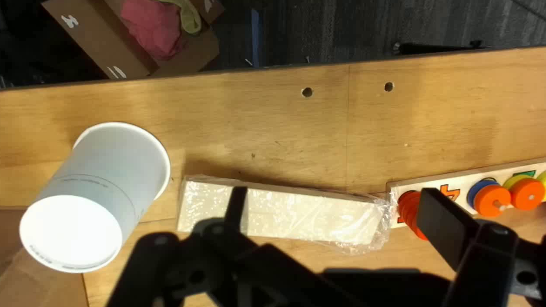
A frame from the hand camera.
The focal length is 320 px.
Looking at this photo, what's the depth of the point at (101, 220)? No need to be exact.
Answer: 21 centimeters
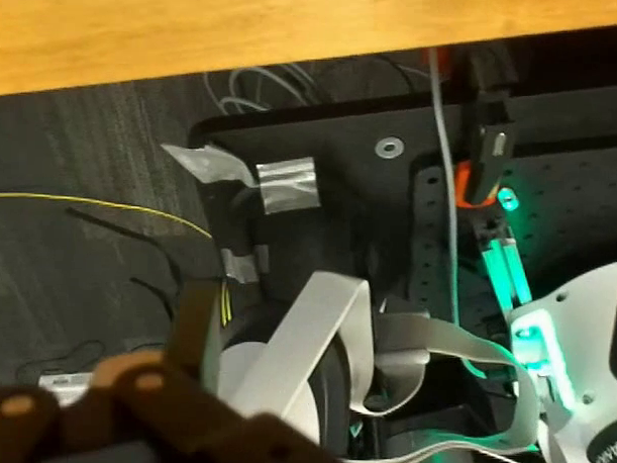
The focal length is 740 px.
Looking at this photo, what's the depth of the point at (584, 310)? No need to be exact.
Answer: 56 centimeters
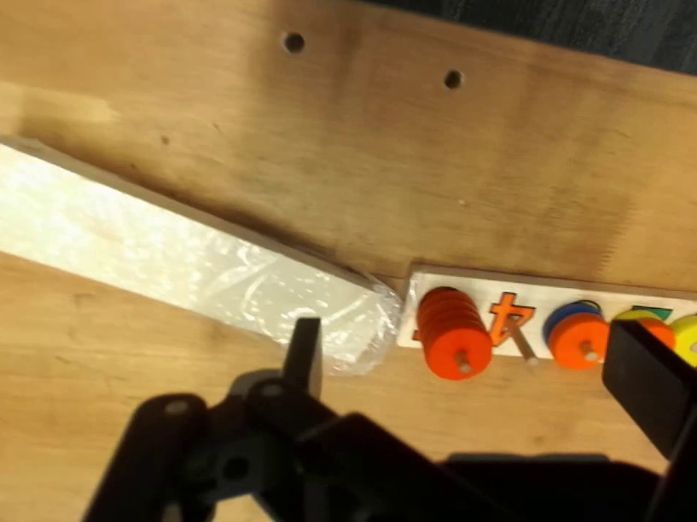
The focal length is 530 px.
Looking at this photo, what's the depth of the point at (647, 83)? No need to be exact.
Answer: 27 centimeters
